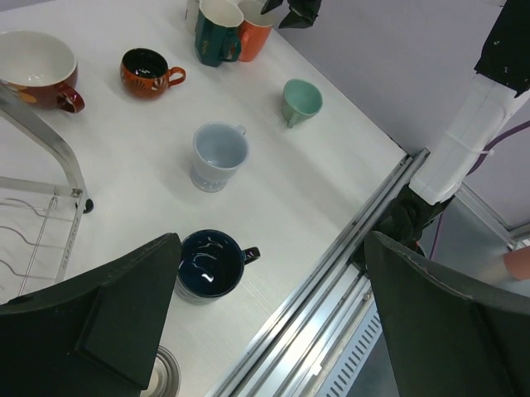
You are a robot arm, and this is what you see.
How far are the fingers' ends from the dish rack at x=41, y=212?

That's about 0.435 m.

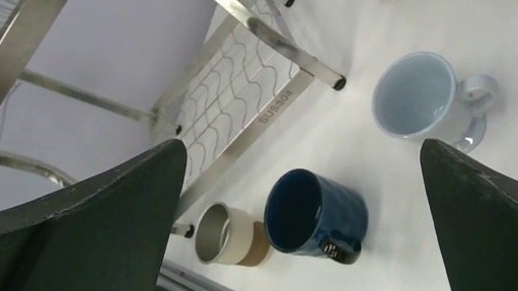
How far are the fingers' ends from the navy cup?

That's about 0.276 m.

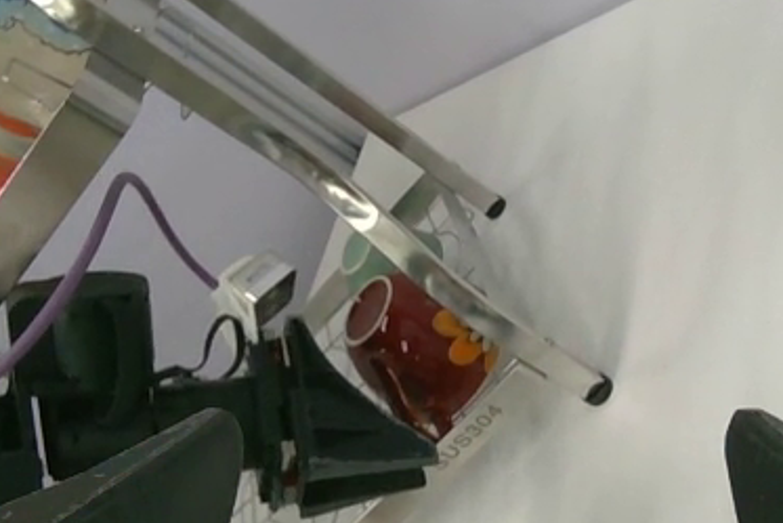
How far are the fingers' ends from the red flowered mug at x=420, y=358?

That's about 0.422 m.

